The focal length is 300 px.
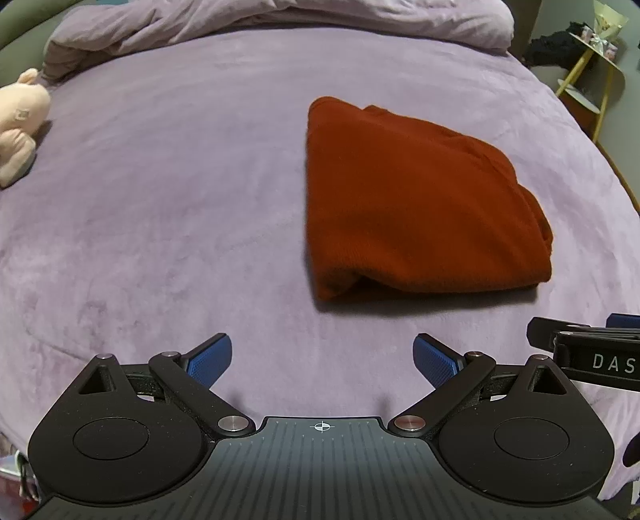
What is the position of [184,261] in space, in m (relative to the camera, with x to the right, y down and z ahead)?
(-0.121, -0.004, 0.245)

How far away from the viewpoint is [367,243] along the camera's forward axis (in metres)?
0.20

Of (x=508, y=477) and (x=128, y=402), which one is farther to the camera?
(x=128, y=402)

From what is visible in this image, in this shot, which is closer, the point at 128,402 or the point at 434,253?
the point at 128,402

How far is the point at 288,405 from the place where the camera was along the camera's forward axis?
18.7cm

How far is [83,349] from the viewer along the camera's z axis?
204 millimetres

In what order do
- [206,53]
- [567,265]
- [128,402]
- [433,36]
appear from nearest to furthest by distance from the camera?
[128,402] → [567,265] → [206,53] → [433,36]

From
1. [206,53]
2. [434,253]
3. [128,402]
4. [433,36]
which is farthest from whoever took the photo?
[433,36]

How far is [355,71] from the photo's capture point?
45.8 centimetres

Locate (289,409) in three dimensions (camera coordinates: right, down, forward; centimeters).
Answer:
(-2.2, 9.8, 18.5)

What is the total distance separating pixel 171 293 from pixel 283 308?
9.9cm

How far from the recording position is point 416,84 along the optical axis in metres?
0.44

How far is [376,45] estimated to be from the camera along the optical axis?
1.822 ft

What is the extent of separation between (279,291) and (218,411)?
0.543 ft

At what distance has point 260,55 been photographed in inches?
20.01

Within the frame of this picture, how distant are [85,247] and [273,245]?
22.2cm

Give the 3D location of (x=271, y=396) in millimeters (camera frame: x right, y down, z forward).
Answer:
(-34, 90, 190)

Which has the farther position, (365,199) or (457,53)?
(457,53)

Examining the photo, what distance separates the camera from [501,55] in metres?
0.64

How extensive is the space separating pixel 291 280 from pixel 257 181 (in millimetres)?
125

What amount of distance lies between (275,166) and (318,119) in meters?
0.07

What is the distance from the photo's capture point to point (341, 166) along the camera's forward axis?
23.9 centimetres

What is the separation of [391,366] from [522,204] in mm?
185
